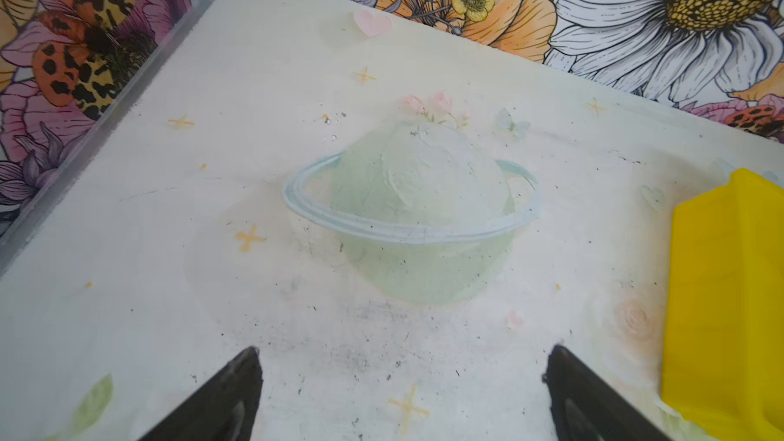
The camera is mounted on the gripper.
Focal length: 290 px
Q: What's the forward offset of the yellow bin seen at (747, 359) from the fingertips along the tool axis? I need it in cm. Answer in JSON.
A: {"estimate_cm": 7.9}
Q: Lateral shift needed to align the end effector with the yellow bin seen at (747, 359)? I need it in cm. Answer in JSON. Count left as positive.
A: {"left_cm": -25.3}
